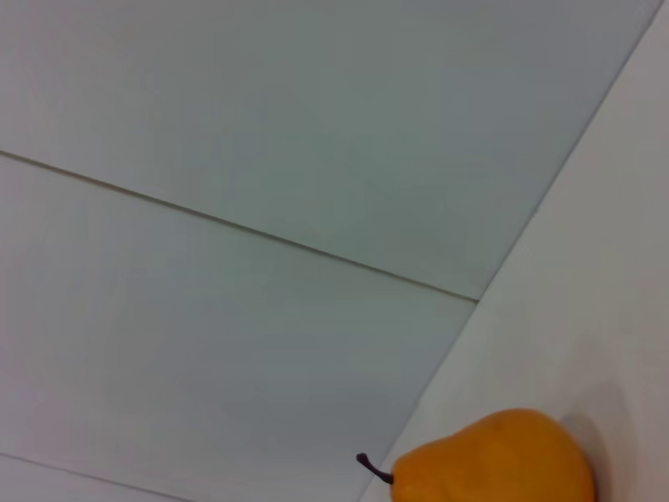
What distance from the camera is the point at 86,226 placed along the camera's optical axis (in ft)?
1.570

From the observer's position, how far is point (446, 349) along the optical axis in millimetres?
544

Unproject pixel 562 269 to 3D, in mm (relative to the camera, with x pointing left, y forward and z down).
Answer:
(-138, 397, 10)

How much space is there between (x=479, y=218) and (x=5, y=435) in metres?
0.499

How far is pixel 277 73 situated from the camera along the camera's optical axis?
407mm

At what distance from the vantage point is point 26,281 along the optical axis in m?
0.510

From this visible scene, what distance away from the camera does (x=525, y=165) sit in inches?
17.36

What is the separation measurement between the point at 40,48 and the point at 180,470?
16.55 inches

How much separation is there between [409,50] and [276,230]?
16.3 centimetres

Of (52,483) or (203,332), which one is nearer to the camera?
(203,332)

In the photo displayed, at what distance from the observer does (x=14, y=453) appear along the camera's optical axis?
0.637 metres

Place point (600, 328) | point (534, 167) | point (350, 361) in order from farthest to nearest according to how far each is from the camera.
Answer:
point (350, 361) → point (534, 167) → point (600, 328)

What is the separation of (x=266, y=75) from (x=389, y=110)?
0.273ft

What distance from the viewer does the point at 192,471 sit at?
640mm

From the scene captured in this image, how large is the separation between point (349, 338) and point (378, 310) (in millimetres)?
39

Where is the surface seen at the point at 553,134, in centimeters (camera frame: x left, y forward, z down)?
(-14.2, 42.8, -8.0)

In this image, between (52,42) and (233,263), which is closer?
(52,42)

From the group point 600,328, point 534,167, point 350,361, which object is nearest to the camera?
point 600,328

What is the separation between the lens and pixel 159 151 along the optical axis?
441 millimetres

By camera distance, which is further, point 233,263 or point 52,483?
point 52,483

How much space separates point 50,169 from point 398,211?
25.1 cm

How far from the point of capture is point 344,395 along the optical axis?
576 millimetres

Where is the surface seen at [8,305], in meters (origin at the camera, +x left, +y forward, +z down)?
(0.273, 0.525, 0.043)
